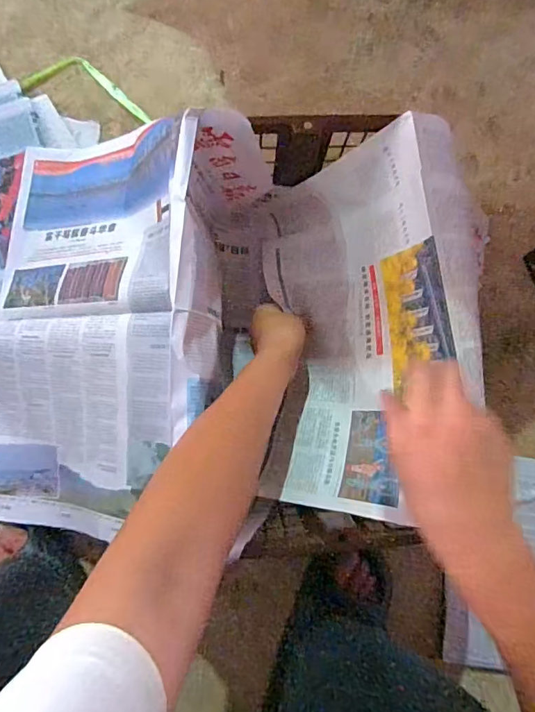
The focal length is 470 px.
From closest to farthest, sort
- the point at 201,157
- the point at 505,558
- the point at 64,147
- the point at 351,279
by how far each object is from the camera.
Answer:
the point at 505,558 < the point at 201,157 < the point at 351,279 < the point at 64,147

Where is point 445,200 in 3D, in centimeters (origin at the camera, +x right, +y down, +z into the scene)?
(19.6, -17.3, 49.7)

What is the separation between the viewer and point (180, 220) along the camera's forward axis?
1.524 ft

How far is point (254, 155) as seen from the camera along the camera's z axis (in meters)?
0.544

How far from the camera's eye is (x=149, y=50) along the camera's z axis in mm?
709

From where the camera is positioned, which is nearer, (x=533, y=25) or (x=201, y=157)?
(x=201, y=157)

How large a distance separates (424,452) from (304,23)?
0.732m

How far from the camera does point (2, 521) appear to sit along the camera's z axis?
2.039 feet

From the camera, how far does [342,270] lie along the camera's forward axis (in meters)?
0.615

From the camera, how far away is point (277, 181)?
59.6 cm

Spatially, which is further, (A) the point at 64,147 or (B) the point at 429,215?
(A) the point at 64,147

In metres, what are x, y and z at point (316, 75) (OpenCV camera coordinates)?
(0.081, -0.464, 0.722)

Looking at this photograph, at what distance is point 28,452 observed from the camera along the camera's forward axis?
0.634m

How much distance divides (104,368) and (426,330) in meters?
0.378

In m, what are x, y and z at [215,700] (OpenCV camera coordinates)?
(-0.069, 0.457, 0.675)

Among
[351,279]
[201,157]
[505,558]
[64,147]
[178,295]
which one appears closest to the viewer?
[505,558]

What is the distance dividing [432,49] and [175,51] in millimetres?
431

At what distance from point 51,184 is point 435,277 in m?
0.559

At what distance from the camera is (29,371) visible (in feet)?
2.014

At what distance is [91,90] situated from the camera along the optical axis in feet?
2.249

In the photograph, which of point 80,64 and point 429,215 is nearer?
point 429,215

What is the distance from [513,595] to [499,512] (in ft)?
0.180

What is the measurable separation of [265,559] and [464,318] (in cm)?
45.4
